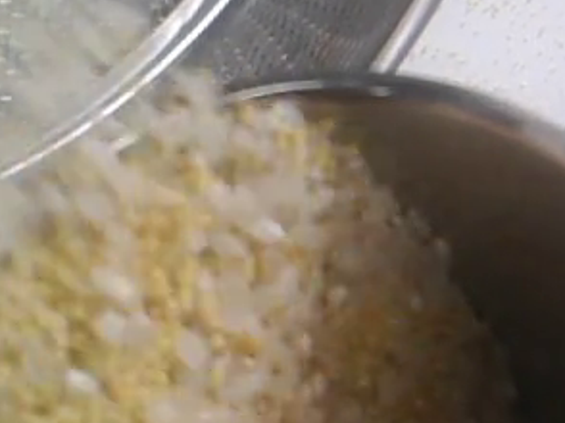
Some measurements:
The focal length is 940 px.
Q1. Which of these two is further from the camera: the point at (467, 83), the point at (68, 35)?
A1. The point at (467, 83)

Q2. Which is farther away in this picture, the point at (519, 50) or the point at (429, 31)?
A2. The point at (519, 50)

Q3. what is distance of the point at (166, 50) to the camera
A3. Roughly 207 mm

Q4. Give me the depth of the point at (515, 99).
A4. Roughly 417 mm

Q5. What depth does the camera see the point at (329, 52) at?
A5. Roughly 195 mm

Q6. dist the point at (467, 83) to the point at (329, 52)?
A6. Roughly 188 mm

